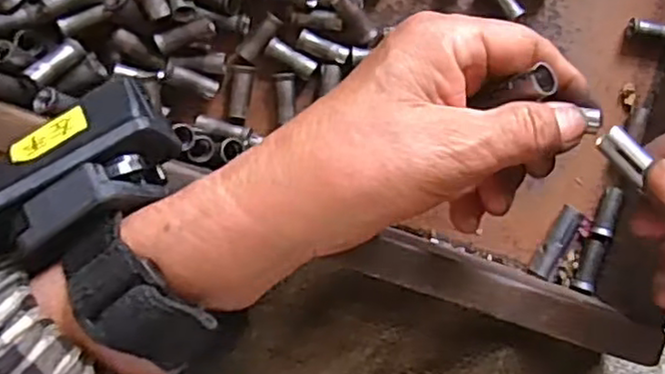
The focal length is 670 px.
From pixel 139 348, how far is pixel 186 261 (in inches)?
1.11

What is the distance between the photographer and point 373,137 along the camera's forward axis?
21.4 cm

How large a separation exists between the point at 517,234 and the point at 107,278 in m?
0.188

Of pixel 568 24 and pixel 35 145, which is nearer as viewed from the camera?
pixel 35 145

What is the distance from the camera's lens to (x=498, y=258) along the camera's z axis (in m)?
0.332

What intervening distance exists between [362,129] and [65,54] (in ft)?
0.528

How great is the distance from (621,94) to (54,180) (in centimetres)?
25.0

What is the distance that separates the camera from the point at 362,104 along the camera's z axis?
218 millimetres

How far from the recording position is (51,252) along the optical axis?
24.3 cm

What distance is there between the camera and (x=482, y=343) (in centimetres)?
33.8

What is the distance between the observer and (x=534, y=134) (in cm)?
22.0

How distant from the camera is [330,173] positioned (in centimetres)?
21.2

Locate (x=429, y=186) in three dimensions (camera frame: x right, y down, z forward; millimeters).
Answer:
(32, 0, 214)

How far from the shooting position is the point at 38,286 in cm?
24.2

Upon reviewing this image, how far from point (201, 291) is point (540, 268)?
0.166 metres

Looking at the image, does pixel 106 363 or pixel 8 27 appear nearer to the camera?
pixel 106 363

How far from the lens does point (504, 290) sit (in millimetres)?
277

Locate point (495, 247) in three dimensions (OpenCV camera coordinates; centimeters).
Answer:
(8.2, 3.0, 33.2)

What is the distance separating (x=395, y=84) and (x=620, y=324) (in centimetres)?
14.7

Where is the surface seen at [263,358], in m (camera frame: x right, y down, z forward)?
(-0.028, 0.078, 0.344)
